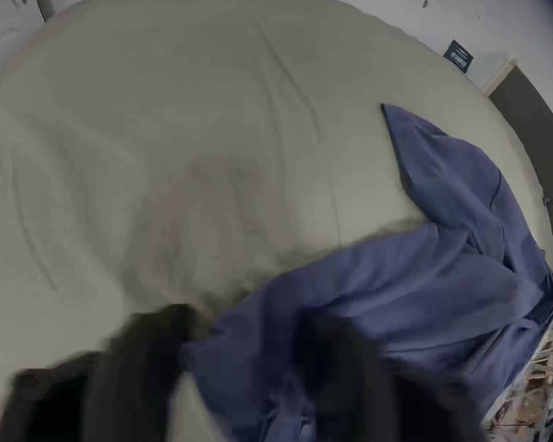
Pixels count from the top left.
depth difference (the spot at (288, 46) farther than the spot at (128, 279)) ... 0.110m
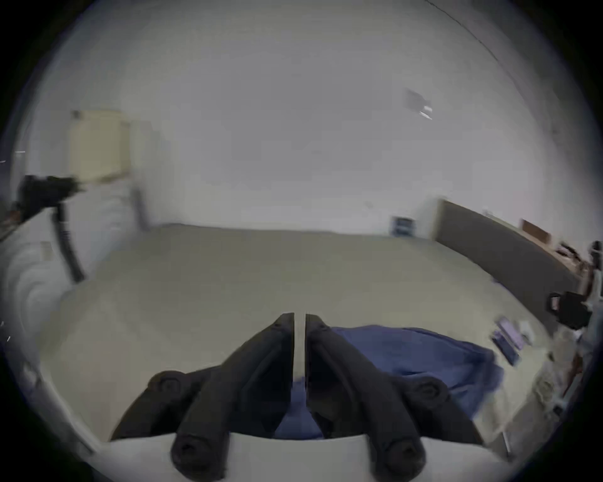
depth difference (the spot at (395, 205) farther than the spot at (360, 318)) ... 0.648m
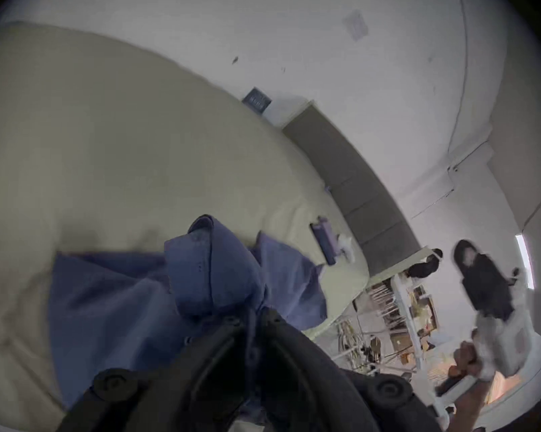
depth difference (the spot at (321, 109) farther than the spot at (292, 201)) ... 0.776m
